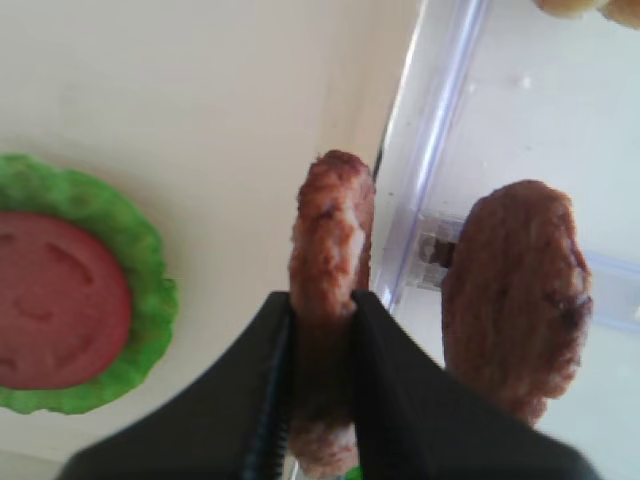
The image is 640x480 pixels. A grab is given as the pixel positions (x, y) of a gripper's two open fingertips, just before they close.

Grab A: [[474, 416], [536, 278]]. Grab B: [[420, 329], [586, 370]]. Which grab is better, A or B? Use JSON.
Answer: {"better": "B", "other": "finger_hits_object"}

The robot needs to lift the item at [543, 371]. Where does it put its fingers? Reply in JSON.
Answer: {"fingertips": [[475, 407], [564, 174]]}

